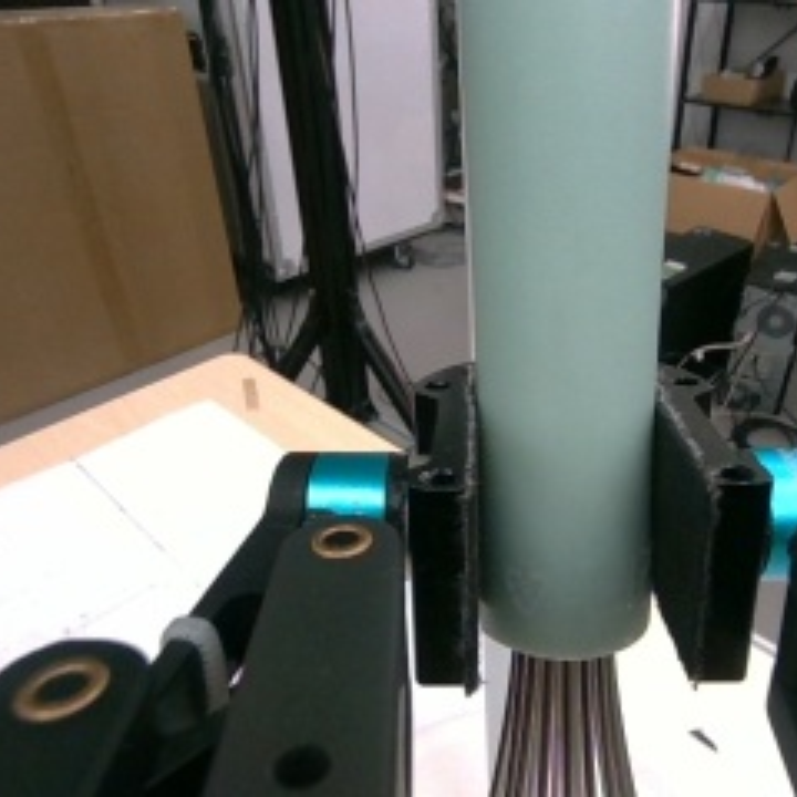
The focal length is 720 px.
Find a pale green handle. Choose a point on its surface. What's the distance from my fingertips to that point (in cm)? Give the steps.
Where the fingertips would meet: pixel (538, 439), depth ~ 11.2 cm
Pale green handle: pixel (566, 300), depth ~ 8.7 cm
Forward = object depth - fingertip depth = 8.7 - 11.2 = -2.5 cm
Right of the fingertips ~ 0.1 cm
Down from the fingertips ~ -1.8 cm
Straight-line distance = sqrt(forward**2 + right**2 + down**2) = sqrt((-2.5)**2 + 0.1**2 + (-1.8)**2) = 3.1 cm
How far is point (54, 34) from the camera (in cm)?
163.0
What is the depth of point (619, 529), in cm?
9.4
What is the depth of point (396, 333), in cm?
231.7
